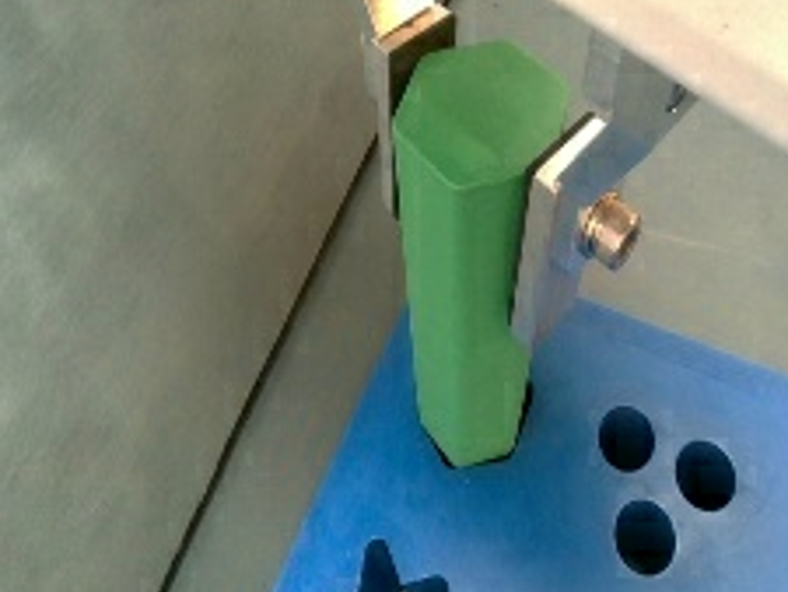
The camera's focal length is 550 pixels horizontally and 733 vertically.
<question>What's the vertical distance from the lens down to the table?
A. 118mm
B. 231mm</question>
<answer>B.</answer>
